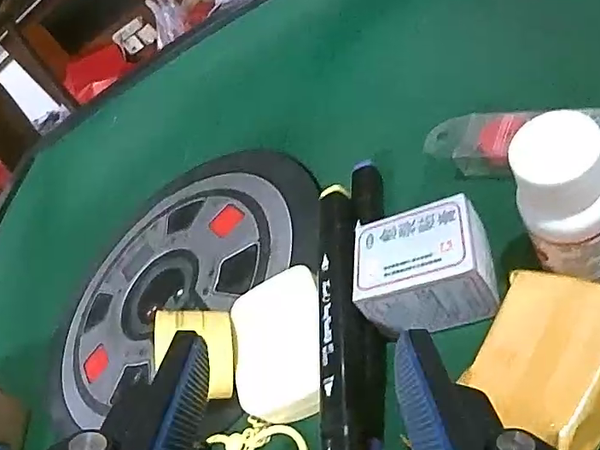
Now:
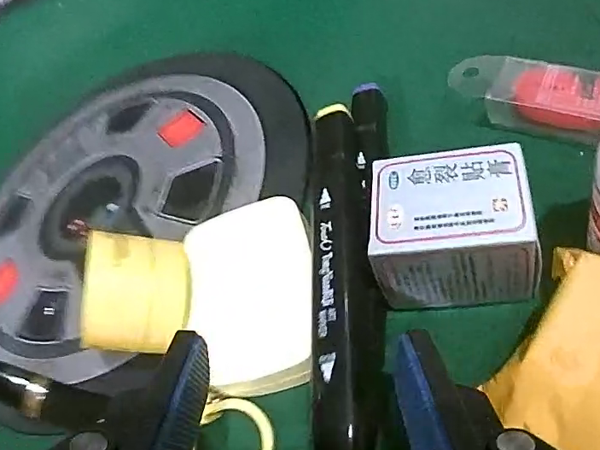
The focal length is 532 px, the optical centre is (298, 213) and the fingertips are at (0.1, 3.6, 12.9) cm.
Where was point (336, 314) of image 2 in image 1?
[334, 347]
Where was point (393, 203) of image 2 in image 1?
[369, 259]
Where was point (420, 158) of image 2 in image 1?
[390, 219]
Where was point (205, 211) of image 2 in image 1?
[249, 285]
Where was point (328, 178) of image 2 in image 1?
[328, 245]
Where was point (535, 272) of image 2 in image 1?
[490, 294]
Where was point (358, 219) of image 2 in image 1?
[350, 274]
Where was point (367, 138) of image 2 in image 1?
[363, 207]
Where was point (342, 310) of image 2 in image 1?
[338, 344]
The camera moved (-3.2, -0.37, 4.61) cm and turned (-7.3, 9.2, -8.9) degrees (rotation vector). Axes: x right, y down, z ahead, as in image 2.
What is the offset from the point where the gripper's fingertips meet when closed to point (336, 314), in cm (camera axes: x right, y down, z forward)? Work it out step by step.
Same point in image 1: (334, 347)
Lens distortion: small
Without the rotation = (334, 347) rotated by (7.3, -9.2, 8.9) degrees = (233, 275)
Parallax in x = 233 − 336 = -103 px
Pixels from centre = 233 − 298 = -65 px
Depth = (focal length × move right − pixels from centre × move ahead) ÷ parallax = (532 × (-3.2) − (-65) × 4.61) ÷ (-103) = (-1702.4 − (-299.65)) ÷ (-103) = -1402.75 ÷ (-103) = 13.6 cm
Right of the camera = (x − centre x) × depth ÷ focal length = (336 − 298) × 13.6 ÷ 532 = 1.0 cm
Down from the camera = (y − centre y) × depth ÷ focal length = (314 − 213) × 13.6 ÷ 532 = 2.6 cm
From the fingertips = (right, down, depth) − fingertips = (1.0, 2.6, 13.6) − (0.1, 3.6, 12.9) = (0.9, -1.0, 0.7) cm
Between the fingers? maybe
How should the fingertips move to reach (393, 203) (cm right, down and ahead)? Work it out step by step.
Same point in image 1: (369, 259)
Lens distortion: small
Without the rotation = (369, 259) rotated by (7.3, -9.2, 8.9) degrees = (281, 195)
Parallax in x = 281 − 393 = -112 px
Pixels from centre = 281 − 298 = -17 px
Depth = (focal length × move right − pixels from centre × move ahead) ÷ parallax = (532 × (-3.2) − (-17) × 4.61) ÷ (-112) = (-1702.4 − (-78.37)) ÷ (-112) = -1624.03 ÷ (-112) = 14.5 cm
Right of the camera = (x − centre x) × depth ÷ focal length = (393 − 298) × 14.5 ÷ 532 = 2.6 cm
Down from the camera = (y − centre y) × depth ÷ focal length = (203 − 213) × 14.5 ÷ 532 = -0.3 cm
From the fingertips = (right, down, depth) − fingertips = (2.6, -0.3, 14.5) − (0.1, 3.6, 12.9) = (2.5, -3.9, 1.6) cm
Between the fingers? no
